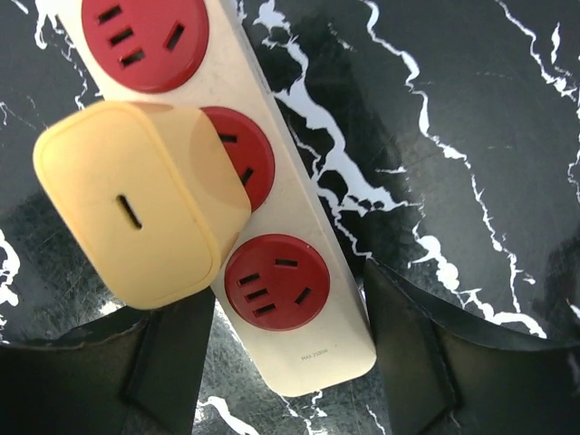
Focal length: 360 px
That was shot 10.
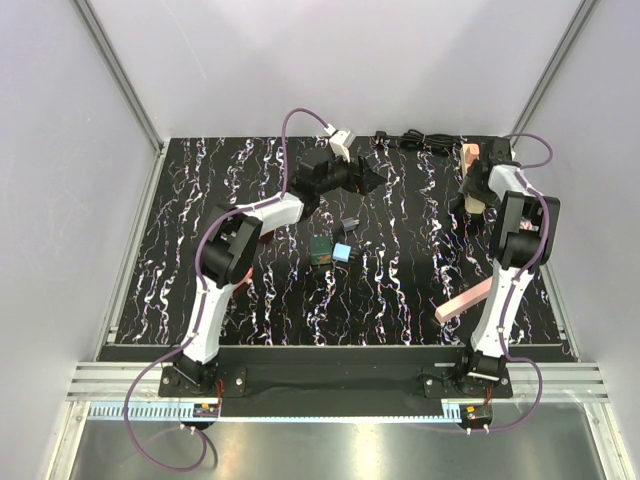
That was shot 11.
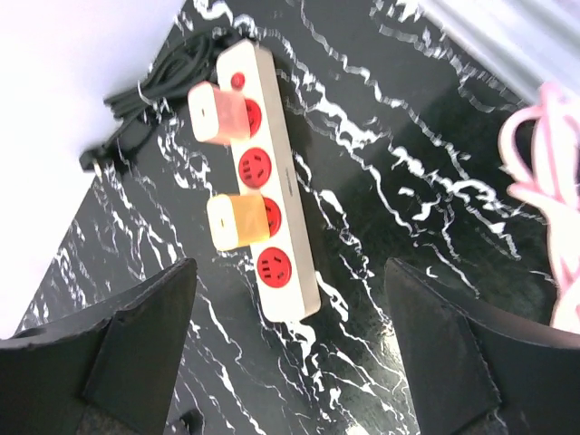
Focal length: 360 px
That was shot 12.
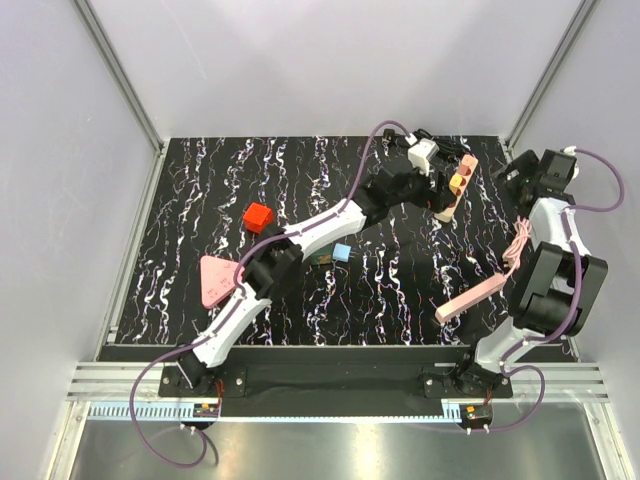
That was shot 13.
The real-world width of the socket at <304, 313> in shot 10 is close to 1.4 inches.
